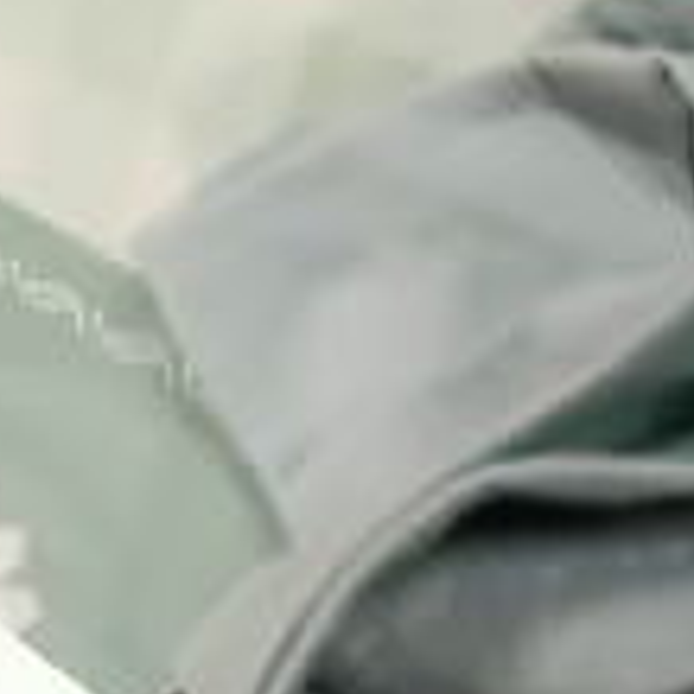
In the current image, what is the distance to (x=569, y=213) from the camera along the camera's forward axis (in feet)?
1.110

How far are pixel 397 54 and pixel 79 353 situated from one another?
13.0cm

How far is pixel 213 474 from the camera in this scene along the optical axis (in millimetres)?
395

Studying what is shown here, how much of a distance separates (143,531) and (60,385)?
0.051m

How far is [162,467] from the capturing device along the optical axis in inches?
15.96

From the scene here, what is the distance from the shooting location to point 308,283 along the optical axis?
0.373m

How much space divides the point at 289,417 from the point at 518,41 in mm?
107

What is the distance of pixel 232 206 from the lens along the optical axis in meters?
0.385

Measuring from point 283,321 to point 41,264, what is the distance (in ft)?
0.299

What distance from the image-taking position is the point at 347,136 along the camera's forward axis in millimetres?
366

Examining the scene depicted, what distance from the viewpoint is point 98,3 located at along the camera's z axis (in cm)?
41.0

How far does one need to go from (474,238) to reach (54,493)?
157 millimetres

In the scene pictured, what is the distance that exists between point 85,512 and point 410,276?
13.0 centimetres

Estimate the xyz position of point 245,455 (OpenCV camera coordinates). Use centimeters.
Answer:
(-2.7, 2.9, 38.3)

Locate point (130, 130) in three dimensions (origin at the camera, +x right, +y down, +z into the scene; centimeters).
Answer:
(-6.0, -6.0, 40.5)

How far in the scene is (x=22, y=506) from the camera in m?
0.436

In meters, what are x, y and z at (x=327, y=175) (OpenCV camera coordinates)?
(-0.005, -0.043, 0.370)

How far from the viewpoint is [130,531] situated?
0.412 metres
